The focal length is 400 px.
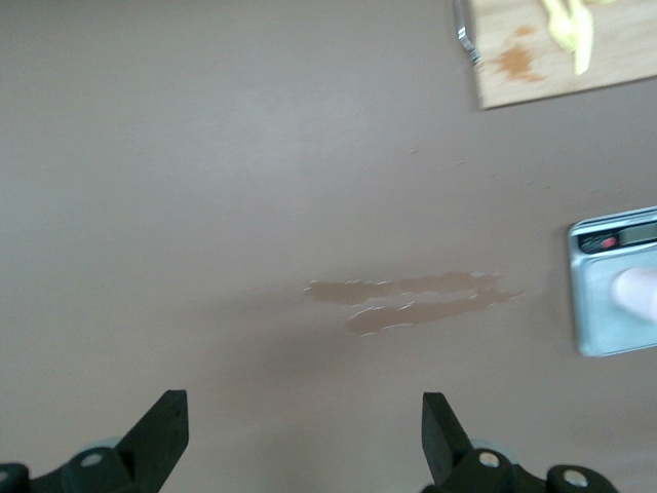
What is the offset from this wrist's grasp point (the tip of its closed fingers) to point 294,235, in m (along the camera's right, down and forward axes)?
(-0.042, -0.084, 0.390)

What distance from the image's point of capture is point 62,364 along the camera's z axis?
560 millimetres

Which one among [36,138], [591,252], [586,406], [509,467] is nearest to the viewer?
[509,467]

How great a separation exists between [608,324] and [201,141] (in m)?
0.623

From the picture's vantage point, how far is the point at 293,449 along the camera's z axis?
1.964ft

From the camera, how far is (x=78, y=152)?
522mm

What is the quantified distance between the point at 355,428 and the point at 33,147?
1.952 feet

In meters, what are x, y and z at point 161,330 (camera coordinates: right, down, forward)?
(-0.241, 0.112, 0.562)

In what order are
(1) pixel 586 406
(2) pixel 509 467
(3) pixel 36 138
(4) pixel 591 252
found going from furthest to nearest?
(1) pixel 586 406
(4) pixel 591 252
(3) pixel 36 138
(2) pixel 509 467

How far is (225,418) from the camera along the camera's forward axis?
1.921 ft

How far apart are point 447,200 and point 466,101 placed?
138mm

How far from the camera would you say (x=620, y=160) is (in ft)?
1.859

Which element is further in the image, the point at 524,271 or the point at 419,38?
the point at 524,271

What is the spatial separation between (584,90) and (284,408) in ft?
2.041

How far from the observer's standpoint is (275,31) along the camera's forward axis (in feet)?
1.692

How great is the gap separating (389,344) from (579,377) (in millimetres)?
305

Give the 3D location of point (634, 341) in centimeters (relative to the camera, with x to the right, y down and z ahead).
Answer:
(43.8, 13.1, 56.9)

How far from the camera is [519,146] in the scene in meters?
0.555

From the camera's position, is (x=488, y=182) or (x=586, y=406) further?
(x=586, y=406)

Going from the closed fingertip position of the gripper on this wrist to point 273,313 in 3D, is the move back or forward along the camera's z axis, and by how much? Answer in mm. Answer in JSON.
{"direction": "forward", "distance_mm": 404}

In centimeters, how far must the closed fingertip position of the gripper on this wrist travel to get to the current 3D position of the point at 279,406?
46.0

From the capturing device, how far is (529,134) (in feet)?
1.816

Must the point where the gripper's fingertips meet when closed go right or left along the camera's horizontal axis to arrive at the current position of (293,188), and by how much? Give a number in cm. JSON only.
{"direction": "left", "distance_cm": 4.2}

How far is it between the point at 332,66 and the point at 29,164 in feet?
1.381

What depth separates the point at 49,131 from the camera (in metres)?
0.516

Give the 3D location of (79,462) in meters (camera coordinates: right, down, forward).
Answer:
(-0.065, 0.055, 0.102)

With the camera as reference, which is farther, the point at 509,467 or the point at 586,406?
the point at 586,406
